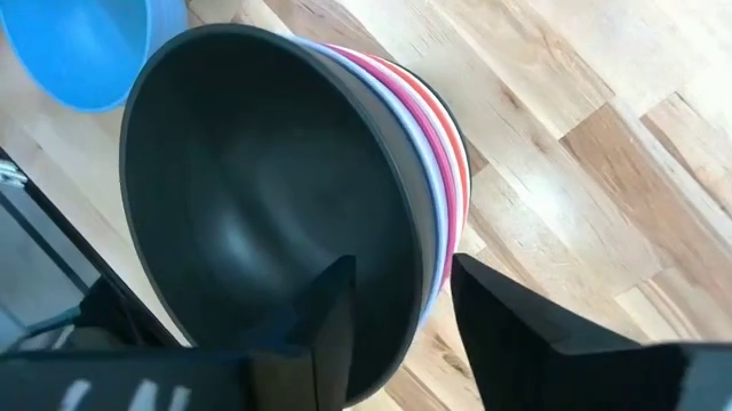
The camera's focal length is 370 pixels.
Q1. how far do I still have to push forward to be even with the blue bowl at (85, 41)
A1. approximately 9.8 in

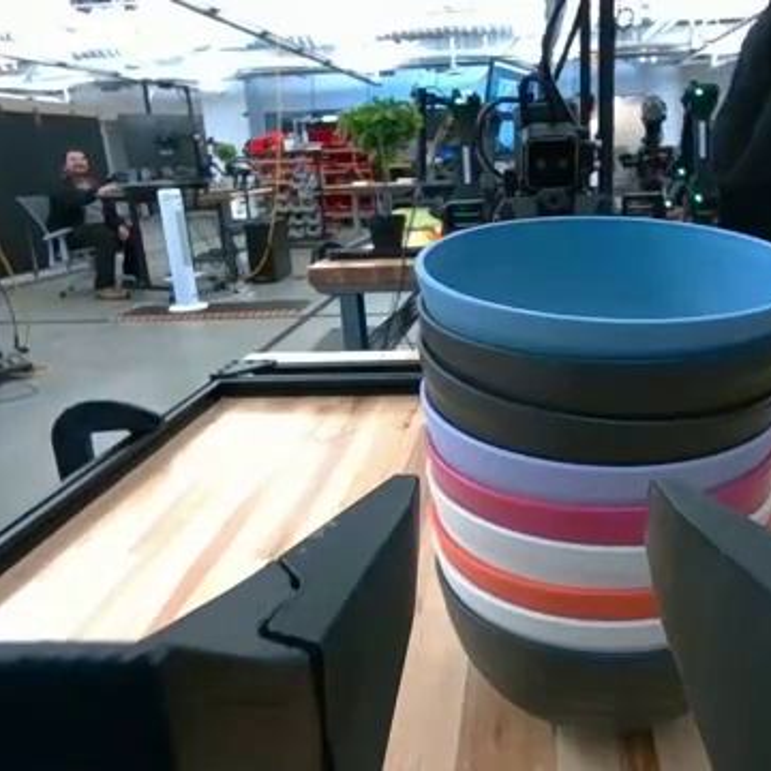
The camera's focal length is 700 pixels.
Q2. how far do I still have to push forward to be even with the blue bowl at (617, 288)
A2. approximately 9.3 in

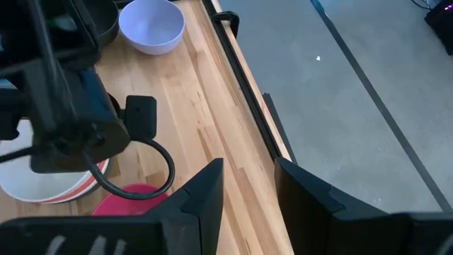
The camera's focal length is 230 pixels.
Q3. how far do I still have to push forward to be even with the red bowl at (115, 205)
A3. approximately 8.8 in

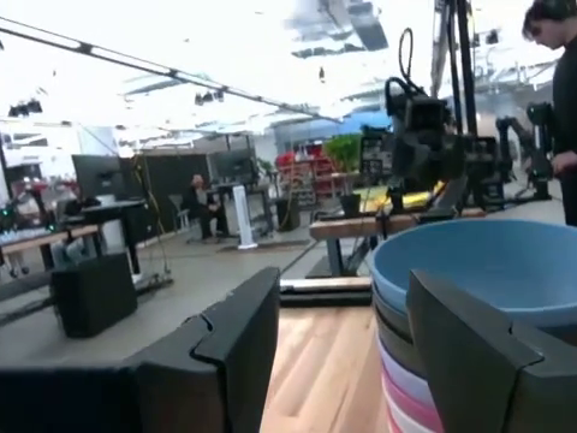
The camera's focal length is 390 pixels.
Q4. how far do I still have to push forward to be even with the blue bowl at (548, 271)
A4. approximately 6.1 in

